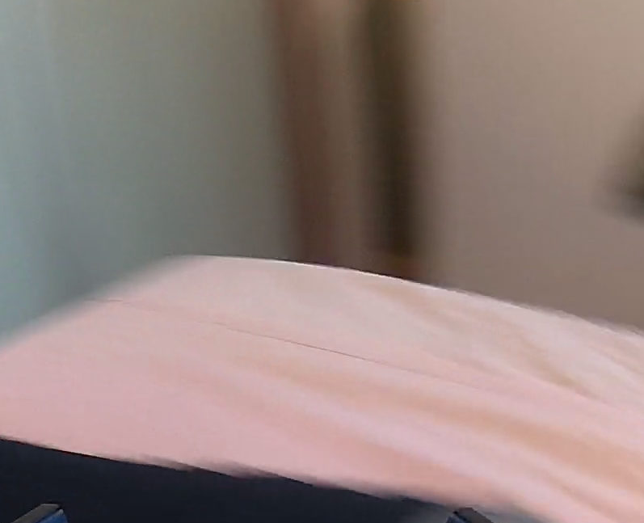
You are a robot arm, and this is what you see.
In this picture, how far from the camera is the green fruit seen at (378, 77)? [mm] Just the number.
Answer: Not in the image
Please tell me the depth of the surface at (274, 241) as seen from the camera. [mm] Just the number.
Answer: 1463
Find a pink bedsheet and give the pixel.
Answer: (427, 364)
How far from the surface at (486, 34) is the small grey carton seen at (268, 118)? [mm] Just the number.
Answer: Not in view
